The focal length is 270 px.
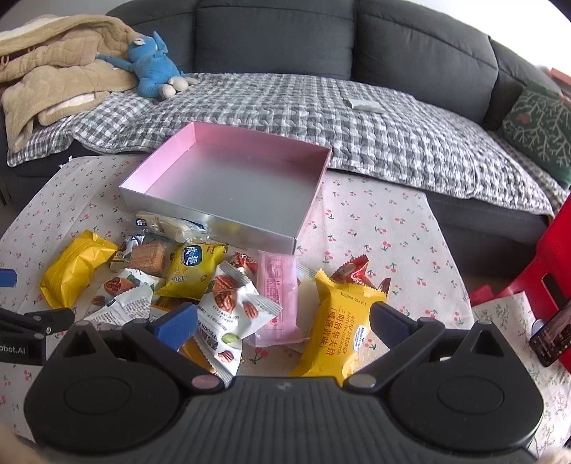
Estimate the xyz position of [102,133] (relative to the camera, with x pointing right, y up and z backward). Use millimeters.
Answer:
(-429, 259, -482)

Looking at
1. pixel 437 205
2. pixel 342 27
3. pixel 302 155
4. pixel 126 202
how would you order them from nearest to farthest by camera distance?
pixel 126 202 → pixel 302 155 → pixel 437 205 → pixel 342 27

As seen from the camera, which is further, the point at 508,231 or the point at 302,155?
the point at 508,231

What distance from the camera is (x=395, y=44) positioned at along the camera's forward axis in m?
0.665

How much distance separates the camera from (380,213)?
0.387m

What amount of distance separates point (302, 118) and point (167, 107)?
324 millimetres

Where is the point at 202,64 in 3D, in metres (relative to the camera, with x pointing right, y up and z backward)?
(-0.293, 0.642, -0.771)

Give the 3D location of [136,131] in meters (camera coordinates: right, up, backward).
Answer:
(-0.317, 0.240, -0.473)

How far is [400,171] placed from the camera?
0.435 metres

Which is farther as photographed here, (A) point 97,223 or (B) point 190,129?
(B) point 190,129

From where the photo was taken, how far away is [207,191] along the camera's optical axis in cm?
37.6

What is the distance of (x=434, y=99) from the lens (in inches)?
29.18

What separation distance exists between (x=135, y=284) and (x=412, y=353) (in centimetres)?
22.4

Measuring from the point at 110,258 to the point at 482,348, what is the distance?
374 mm

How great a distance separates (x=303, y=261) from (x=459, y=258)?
1.689 ft

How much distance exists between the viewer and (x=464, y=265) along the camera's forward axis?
59.8cm

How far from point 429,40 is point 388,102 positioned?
405 mm

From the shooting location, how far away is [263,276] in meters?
0.242

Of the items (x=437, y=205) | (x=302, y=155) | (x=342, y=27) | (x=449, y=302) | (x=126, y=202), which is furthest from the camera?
(x=342, y=27)

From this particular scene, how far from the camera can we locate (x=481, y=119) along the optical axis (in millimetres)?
746

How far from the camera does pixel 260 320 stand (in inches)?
7.99

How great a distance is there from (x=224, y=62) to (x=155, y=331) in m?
0.948

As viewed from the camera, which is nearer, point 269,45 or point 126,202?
point 126,202
